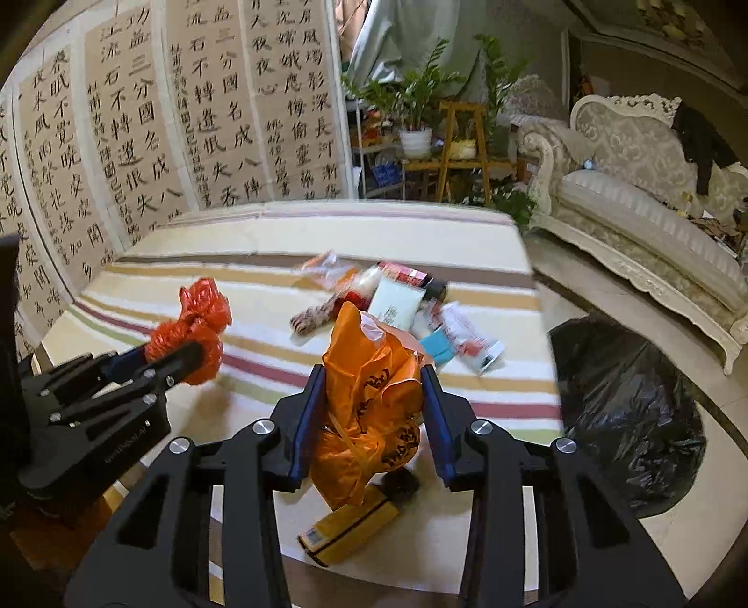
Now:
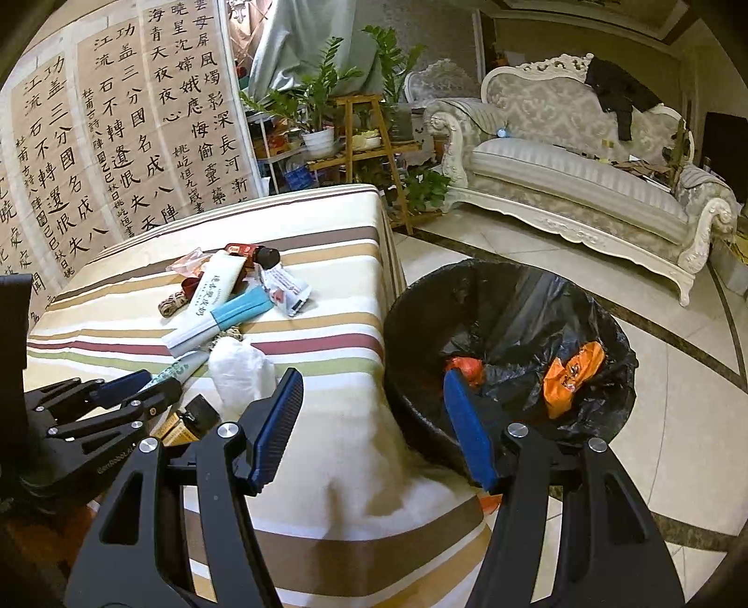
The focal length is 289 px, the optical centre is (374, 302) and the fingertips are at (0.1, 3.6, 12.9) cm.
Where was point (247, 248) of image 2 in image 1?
[410, 274]
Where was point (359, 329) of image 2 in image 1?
[552, 400]
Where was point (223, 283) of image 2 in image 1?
[401, 319]
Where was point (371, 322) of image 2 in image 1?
[558, 392]
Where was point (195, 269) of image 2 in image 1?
[339, 282]
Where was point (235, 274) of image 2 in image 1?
[414, 309]
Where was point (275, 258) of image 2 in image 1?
[444, 293]
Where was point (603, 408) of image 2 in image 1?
[674, 473]
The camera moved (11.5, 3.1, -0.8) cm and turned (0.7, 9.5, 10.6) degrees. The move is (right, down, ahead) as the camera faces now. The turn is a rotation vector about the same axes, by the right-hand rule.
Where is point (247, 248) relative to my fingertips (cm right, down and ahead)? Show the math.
In image 1: (410, 274)
Lens distortion: too large to triangulate
Estimated depth ≈ 26.8 cm
Right of the camera ≈ -12.9 cm
Down from the camera ≈ -5.5 cm
From the fingertips = (right, down, depth) - fingertips = (-12.9, -5.5, 26.8) - (0.1, 3.6, 12.9) = (-13.0, -9.1, 13.9) cm
Between the fingers? no
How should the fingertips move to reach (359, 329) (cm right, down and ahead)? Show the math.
In image 1: (552, 400)
Lens distortion: too large to triangulate
Estimated depth ≈ 19.3 cm
Right of the camera = (x - centre x) * depth / focal length = (359 - 374) * 19.3 / 289 = -1.0 cm
Down from the camera = (y - centre y) * depth / focal length = (329 - 302) * 19.3 / 289 = 1.8 cm
From the fingertips = (right, down, depth) - fingertips = (-1.0, 1.8, 19.3) - (0.1, 3.6, 12.9) = (-1.1, -1.8, 6.4) cm
Between the fingers? no
